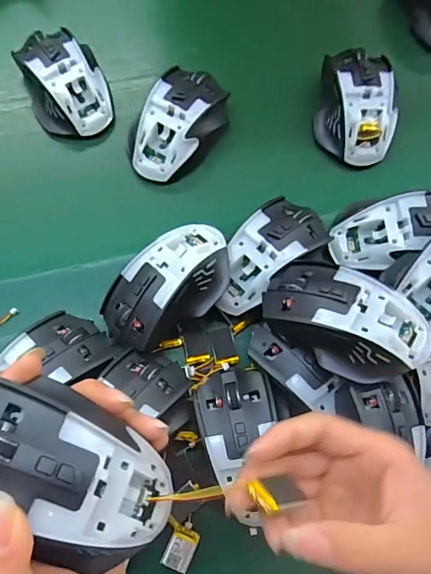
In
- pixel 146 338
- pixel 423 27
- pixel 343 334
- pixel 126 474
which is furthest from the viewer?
pixel 423 27

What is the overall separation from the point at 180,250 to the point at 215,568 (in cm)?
24.9

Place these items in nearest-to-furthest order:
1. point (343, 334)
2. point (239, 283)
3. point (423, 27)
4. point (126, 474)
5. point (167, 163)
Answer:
point (126, 474)
point (343, 334)
point (239, 283)
point (167, 163)
point (423, 27)

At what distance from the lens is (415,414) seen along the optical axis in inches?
12.51

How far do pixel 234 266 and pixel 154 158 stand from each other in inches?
5.53

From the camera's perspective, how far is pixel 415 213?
38.9 centimetres

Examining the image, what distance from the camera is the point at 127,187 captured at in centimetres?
45.3

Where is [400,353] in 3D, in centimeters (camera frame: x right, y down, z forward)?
(12.1, 4.7, 29.9)

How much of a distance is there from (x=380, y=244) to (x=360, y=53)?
19.5 centimetres

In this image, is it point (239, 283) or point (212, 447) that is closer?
point (212, 447)

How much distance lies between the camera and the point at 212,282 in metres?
0.34

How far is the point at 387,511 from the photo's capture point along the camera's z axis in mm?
213

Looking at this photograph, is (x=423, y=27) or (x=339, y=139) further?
(x=423, y=27)

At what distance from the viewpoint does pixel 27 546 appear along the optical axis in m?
0.15

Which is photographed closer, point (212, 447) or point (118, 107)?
point (212, 447)

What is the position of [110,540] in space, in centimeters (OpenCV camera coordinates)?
(-4.6, 11.2, 17.3)

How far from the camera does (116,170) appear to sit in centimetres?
45.3

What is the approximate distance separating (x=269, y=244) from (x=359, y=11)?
0.35 metres

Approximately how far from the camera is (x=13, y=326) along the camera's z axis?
364 millimetres

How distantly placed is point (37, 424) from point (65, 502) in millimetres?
36

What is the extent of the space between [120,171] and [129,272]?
153 millimetres

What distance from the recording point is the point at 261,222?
374mm

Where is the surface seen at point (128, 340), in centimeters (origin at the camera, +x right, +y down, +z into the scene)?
(-7.0, 4.4, 33.7)
